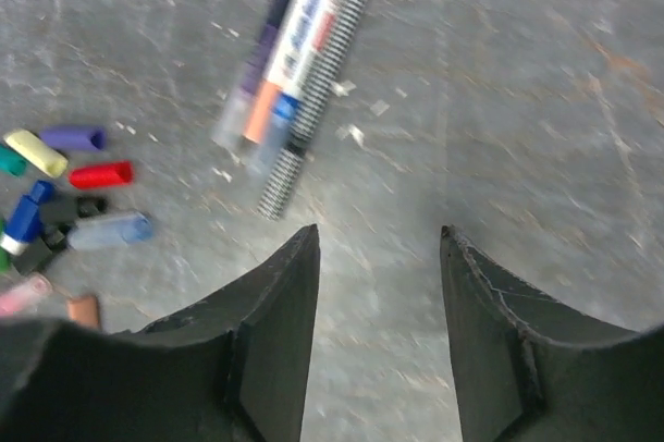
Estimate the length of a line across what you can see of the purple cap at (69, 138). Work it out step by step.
Real size ≈ 3.4 cm
Endpoints: (40, 138), (105, 138)
Size in the image = 105 - 40 = 65 px
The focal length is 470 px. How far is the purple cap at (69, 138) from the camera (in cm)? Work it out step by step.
Distance from the camera = focal length * real size / size in the image = 470 * 3.4 / 65 = 24.6 cm
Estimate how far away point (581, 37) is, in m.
0.222
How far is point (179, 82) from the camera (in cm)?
25.0
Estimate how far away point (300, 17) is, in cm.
23.5
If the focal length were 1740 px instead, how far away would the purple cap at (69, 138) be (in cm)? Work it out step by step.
Distance from the camera = focal length * real size / size in the image = 1740 * 3.4 / 65 = 91.0 cm
